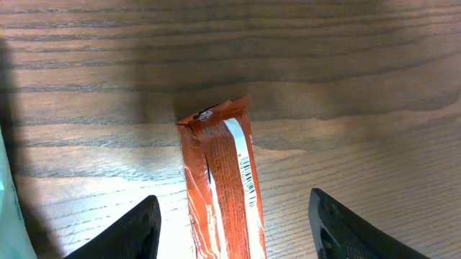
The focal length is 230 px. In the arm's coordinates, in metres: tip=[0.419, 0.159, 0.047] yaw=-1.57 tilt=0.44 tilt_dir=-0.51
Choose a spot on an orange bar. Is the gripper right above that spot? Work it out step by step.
Orange bar: pixel (217, 194)
Spot straight below the gripper: (216, 192)
Gap right in the picture ≈ 0.000 m
Gap up in the picture ≈ -0.001 m
Picture right, in the arm's axes = (cos(yaw), sin(yaw)) = (cos(-1.57), sin(-1.57)) = (0.001, -1.000)
Picture up, in the arm's axes = (-sin(yaw), cos(yaw)) = (1.000, 0.001)
Move = gap right × picture right + gap up × picture up = 0.000 × (0.001, -1.000) + (-0.001) × (1.000, 0.001) = (-0.001, 0.000) m
Target = tip + move = (0.419, 0.159) + (-0.001, 0.000) = (0.418, 0.159) m
Length of the move = √((-0.001)² + 0.000²) = 0.001 m
Lined up (within 0.02 m)? 0.001 < 0.02, so yes
